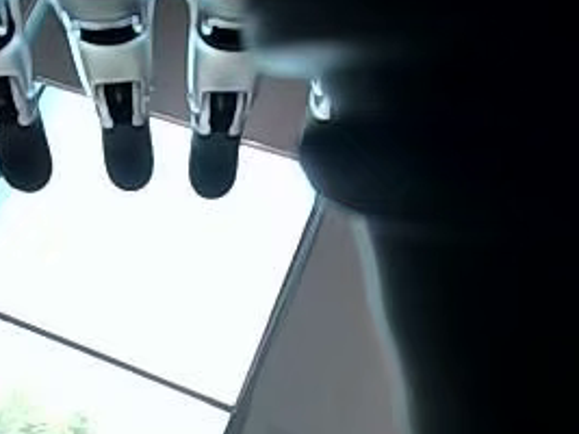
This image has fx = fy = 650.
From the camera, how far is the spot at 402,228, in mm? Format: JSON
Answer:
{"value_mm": 67}
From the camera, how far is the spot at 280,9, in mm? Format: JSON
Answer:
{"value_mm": 65}
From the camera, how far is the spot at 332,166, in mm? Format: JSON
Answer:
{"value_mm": 69}
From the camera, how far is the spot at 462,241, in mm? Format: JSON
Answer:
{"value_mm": 65}
